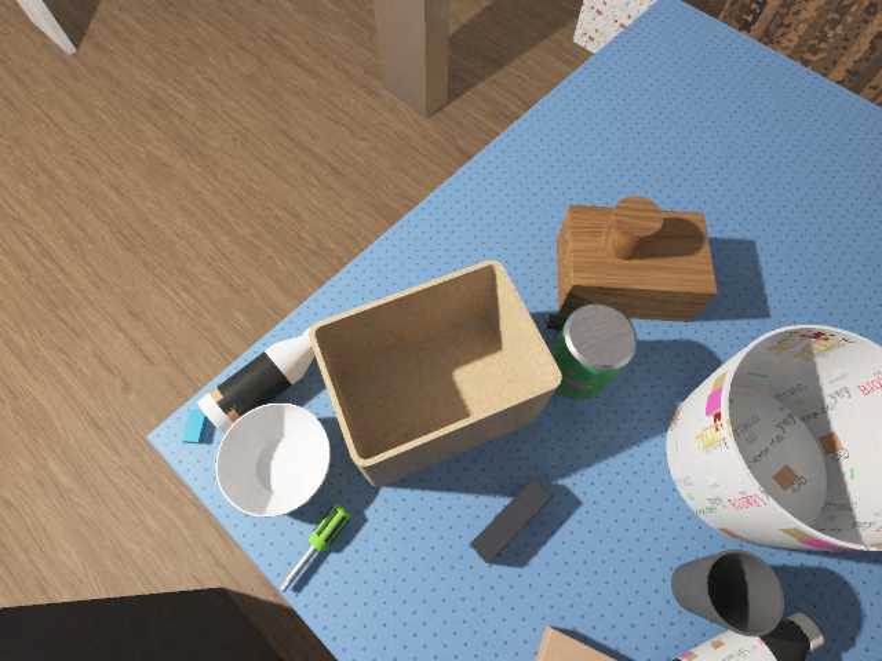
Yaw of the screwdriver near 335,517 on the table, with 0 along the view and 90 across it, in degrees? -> 35
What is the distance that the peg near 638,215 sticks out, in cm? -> 4.9
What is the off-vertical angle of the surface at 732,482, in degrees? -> 1
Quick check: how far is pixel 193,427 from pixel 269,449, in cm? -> 8.9
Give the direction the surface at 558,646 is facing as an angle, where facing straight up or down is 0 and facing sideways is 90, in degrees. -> 0
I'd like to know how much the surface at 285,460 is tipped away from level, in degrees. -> 0
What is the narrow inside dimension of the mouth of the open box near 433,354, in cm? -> 13.8
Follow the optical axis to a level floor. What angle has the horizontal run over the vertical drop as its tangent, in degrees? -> 24
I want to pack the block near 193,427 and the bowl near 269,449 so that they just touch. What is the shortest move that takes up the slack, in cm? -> 4.9
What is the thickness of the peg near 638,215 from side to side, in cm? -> 5.3
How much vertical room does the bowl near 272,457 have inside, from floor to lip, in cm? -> 4.5
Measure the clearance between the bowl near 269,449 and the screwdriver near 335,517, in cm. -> 2.5
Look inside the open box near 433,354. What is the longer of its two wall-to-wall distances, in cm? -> 19.6
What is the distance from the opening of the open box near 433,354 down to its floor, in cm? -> 12.5
